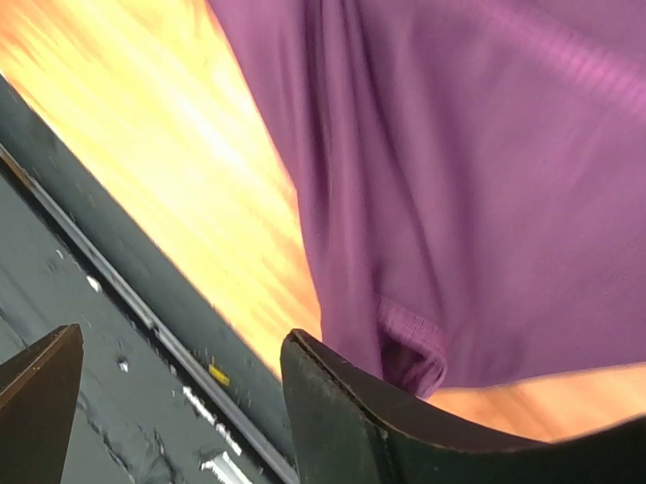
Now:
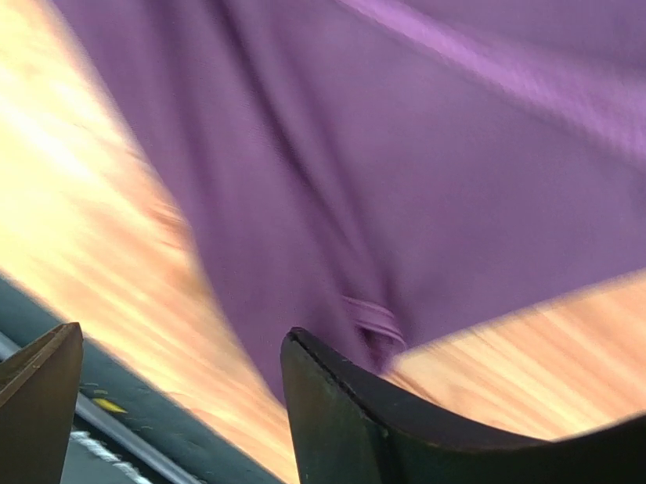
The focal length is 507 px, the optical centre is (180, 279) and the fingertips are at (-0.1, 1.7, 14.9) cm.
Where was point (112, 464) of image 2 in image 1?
[213, 425]
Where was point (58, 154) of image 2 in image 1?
[211, 137]
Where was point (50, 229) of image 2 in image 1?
[194, 202]
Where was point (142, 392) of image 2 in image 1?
[248, 364]
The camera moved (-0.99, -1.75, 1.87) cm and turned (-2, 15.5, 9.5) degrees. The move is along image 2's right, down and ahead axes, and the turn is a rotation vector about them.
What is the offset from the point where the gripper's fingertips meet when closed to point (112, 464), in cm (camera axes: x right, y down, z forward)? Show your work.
In image 1: (213, 425)
Lens distortion: small
Without the rotation = (213, 425) rotated by (2, -15.5, -9.5) degrees = (98, 412)
Disparity in y = 412 − 464 = -52 px
Pixels from centre = 412 − 279 = 133 px
Depth = (focal length × move down − pixels from centre × move ahead) ÷ disparity = (507 × (-1.75) − 133 × 1.87) ÷ (-52) = (-887.25 − 248.71) ÷ (-52) = -1135.96 ÷ (-52) = 21.8 cm
Right of the camera = (x − centre x) × depth ÷ focal length = (112 − 180) × 21.8 ÷ 507 = -2.9 cm
Down from the camera = (y − centre y) × depth ÷ focal length = (464 − 279) × 21.8 ÷ 507 = 8.0 cm
From the fingertips = (right, down, depth) − fingertips = (-2.9, 8.0, 21.8) − (-0.1, 1.7, 14.9) = (-2.8, 6.3, 6.9) cm
Would closing now pinch that exact spot? no
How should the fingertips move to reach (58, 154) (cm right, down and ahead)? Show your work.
In image 1: (211, 137)
Lens distortion: small
Without the rotation = (211, 137) rotated by (2, -15.5, -9.5) degrees = (46, 122)
Disparity in y = 122 − 154 = -32 px
Pixels from centre = 122 − 279 = -157 px
Depth = (focal length × move down − pixels from centre × move ahead) ÷ disparity = (507 × (-1.75) − (-157) × 1.87) ÷ (-32) = (-887.25 − (-293.59)) ÷ (-32) = -593.66 ÷ (-32) = 18.6 cm
Right of the camera = (x − centre x) × depth ÷ focal length = (58 − 180) × 18.6 ÷ 507 = -4.5 cm
Down from the camera = (y − centre y) × depth ÷ focal length = (154 − 279) × 18.6 ÷ 507 = -4.6 cm
From the fingertips = (right, down, depth) − fingertips = (-4.5, -4.6, 18.6) − (-0.1, 1.7, 14.9) = (-4.4, -6.3, 3.7) cm
Would closing now pinch that exact spot? no
